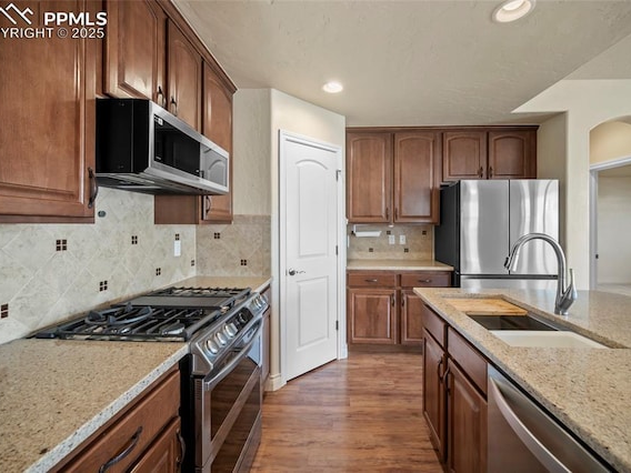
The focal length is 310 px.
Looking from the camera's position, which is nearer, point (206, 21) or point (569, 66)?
point (206, 21)

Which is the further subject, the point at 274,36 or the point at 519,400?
the point at 274,36

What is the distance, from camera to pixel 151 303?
62.2 inches

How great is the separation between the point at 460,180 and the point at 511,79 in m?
1.01

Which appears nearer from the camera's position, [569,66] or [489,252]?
[569,66]

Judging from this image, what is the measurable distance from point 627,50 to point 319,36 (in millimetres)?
2424

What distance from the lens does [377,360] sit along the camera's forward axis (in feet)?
10.1

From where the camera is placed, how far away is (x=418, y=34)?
5.88ft

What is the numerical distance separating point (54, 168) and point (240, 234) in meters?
1.62

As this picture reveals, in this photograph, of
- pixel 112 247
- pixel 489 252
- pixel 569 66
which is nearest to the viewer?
pixel 112 247

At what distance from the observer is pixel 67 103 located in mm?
995

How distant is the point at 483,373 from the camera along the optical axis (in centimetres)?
110

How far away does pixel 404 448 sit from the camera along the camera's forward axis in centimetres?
183

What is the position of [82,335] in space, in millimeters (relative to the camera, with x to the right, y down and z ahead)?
(-813, 348, 1119)

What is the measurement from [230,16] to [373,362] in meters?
2.93

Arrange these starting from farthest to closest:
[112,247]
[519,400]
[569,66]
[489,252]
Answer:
[489,252], [569,66], [112,247], [519,400]

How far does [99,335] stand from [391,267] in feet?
8.55

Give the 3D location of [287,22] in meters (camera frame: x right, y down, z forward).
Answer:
(-0.15, -1.16, 1.71)

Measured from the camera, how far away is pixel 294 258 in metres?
2.67

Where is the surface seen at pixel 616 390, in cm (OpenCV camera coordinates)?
(70, 36, 71)

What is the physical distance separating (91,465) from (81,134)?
942 millimetres

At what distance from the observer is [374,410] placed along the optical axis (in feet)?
7.27

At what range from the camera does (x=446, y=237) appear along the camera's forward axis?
3359 millimetres
